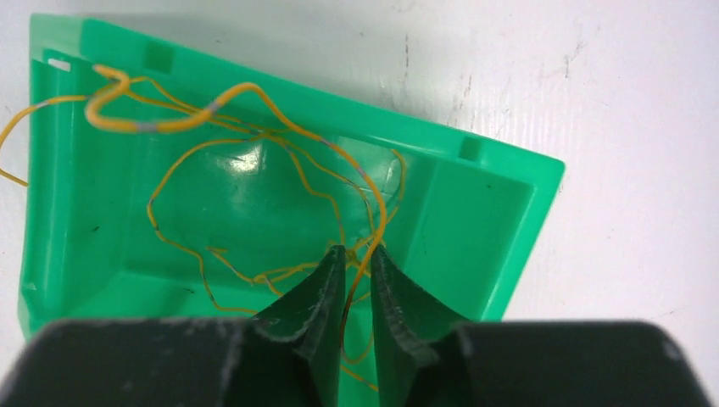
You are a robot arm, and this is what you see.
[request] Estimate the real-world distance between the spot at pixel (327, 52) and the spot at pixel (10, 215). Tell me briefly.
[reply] They're about 169 millimetres apart.
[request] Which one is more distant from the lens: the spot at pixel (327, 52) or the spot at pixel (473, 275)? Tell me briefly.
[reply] the spot at pixel (327, 52)
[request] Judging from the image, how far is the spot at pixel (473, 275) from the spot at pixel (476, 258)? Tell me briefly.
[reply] roughly 7 millimetres
